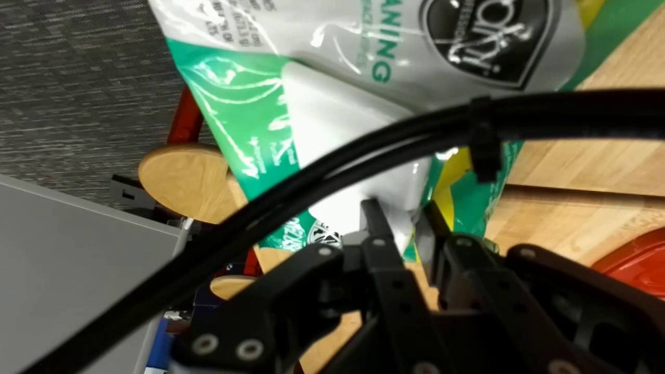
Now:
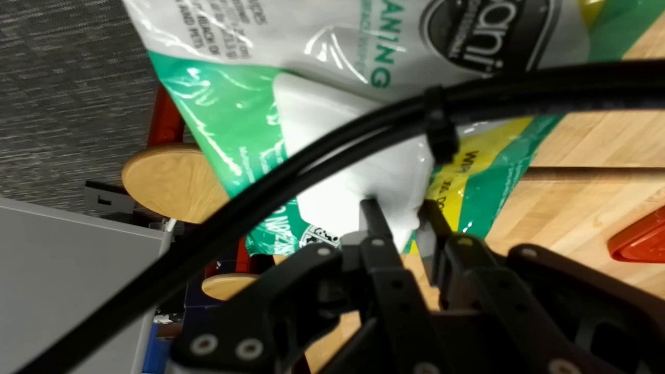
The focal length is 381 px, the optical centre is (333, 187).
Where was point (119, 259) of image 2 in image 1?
[137, 252]
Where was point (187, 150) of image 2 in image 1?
[200, 150]
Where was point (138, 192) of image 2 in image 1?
[152, 188]
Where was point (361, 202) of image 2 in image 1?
moved
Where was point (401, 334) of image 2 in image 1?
on the gripper
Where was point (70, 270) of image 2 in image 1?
[90, 259]
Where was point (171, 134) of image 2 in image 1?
[186, 133]
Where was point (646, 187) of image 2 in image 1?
[620, 214]
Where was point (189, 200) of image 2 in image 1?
[200, 199]
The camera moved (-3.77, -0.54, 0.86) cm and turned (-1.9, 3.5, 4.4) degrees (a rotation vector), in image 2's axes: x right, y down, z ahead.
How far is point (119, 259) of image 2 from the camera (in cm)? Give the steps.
Same point in image 1: (137, 252)
Lens distortion: small
Corrected for the turn = (137, 252) rotated by (1.9, -3.5, -4.4) degrees = (113, 257)
Disparity in x = 113 - 119 = -6 px, too small to triangulate
Estimated depth ≈ 201.5 cm
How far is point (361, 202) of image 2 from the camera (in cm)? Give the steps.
Same point in image 1: it moved, so can't triangulate
Estimated depth ≈ 16.3 cm
